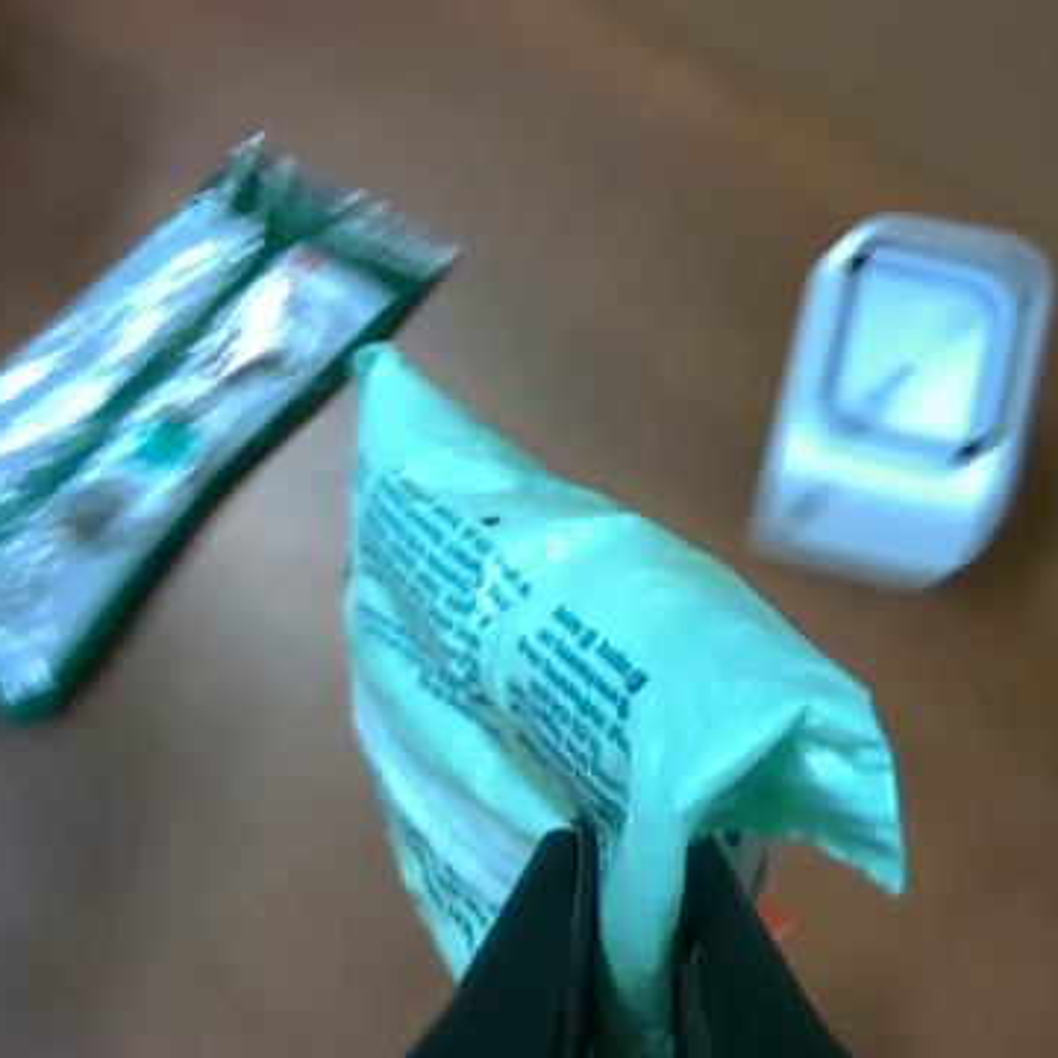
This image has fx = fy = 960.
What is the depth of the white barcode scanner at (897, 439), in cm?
40.3
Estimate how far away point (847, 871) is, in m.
0.37
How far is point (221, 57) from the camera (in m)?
0.56
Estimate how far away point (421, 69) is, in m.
0.55
